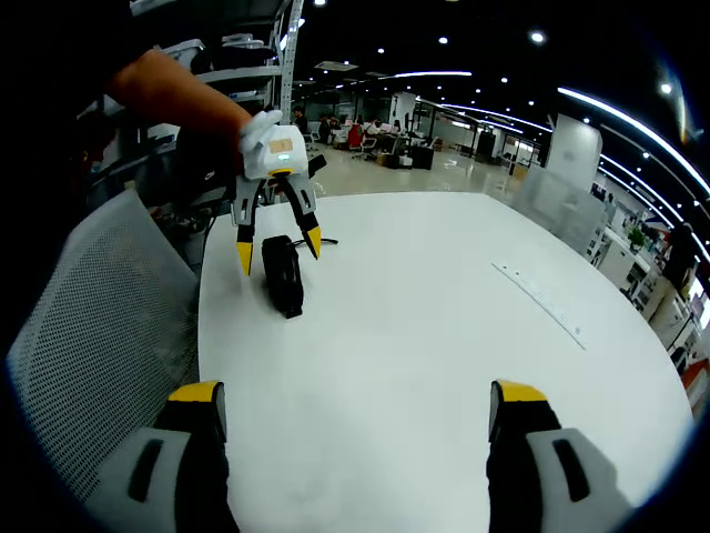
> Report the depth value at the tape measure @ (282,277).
29.6 centimeters
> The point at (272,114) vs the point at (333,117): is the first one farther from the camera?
no
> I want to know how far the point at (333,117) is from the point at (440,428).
656.3 centimeters
